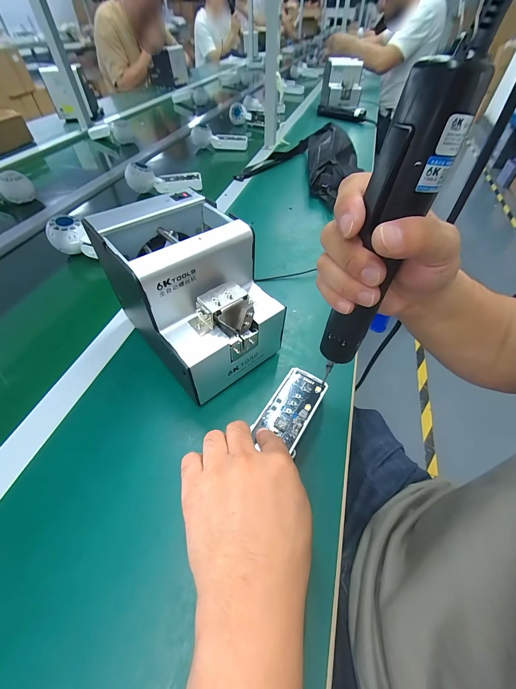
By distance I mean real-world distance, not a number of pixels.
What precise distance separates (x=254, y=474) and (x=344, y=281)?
0.472 ft

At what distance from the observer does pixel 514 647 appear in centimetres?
17.5

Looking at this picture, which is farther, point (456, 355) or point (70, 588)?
point (456, 355)

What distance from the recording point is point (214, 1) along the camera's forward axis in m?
1.572

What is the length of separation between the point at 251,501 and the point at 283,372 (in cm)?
18.8

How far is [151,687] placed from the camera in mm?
181

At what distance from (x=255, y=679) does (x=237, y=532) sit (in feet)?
0.183

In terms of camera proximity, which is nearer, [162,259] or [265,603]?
[265,603]

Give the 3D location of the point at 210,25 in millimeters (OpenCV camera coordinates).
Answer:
(-304, -2053, 1766)

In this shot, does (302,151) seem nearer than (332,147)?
No

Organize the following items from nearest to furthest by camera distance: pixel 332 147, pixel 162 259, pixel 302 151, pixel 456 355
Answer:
pixel 162 259
pixel 456 355
pixel 332 147
pixel 302 151

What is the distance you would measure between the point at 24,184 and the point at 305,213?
625 millimetres

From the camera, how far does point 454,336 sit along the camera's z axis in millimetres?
249

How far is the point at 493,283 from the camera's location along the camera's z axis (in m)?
1.912

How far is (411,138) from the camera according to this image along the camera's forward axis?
5.56 inches

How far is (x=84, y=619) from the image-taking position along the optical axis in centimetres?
20.3

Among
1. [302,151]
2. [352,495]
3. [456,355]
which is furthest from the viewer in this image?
[302,151]

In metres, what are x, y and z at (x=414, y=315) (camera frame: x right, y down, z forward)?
(0.135, -0.025, 0.237)

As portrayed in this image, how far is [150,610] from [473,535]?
0.267 meters

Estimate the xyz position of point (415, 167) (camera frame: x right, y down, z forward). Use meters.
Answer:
(0.084, -0.095, 0.147)

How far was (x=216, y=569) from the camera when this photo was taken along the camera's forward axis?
0.152 meters

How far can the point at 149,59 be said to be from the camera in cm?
126.1

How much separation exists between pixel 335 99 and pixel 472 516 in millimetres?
1373
